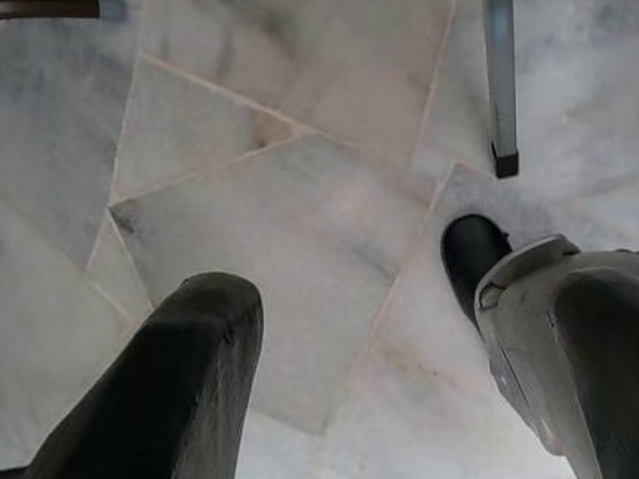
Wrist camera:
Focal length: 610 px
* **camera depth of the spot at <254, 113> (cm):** 64
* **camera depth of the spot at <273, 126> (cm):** 63
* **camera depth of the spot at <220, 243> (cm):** 66
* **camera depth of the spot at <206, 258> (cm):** 66
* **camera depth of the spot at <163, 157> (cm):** 66
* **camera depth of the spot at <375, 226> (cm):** 62
